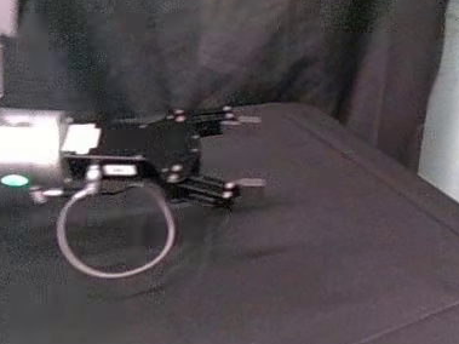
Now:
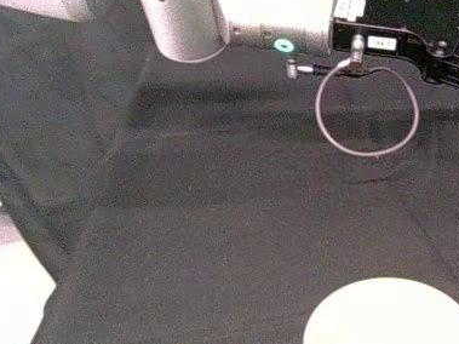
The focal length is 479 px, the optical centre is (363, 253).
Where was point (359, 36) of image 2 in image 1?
[93, 167]
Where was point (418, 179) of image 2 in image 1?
[187, 284]
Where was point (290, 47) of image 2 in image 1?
[21, 181]
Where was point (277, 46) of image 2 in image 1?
[6, 182]
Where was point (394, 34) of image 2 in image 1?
[129, 162]
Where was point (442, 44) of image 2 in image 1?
[176, 168]
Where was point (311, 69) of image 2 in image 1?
[60, 192]
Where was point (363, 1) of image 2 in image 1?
[98, 131]
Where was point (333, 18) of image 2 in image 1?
[62, 153]
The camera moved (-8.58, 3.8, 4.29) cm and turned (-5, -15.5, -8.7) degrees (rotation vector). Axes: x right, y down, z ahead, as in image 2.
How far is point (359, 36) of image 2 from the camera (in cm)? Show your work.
Match in image 1: (93, 167)
Lens distortion: small
With the camera's turn undone = (93, 167) rotated by (5, 15.5, 8.7) degrees = (257, 106)
Disparity in x = 257 - 359 = -102 px
Pixels from centre = 257 - 363 = -106 px
Depth = (focal length × move right - pixels from centre × move ahead) / disparity = (479 × (-8.58) - (-106) × 4.29) / (-102) = (-4109.82 - (-454.74)) / (-102) = -3655.08 / (-102) = 35.8 cm
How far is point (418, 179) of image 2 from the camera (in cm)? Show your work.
Match in image 1: (187, 284)
Lens distortion: small
With the camera's turn undone = (187, 284) rotated by (5, 15.5, 8.7) degrees = (324, 226)
Disparity in x = 324 - 418 = -94 px
Pixels from centre = 324 - 363 = -39 px
Depth = (focal length × move right - pixels from centre × move ahead) / disparity = (479 × (-8.58) - (-39) × 4.29) / (-94) = (-4109.82 - (-167.31)) / (-94) = -3942.51 / (-94) = 41.9 cm
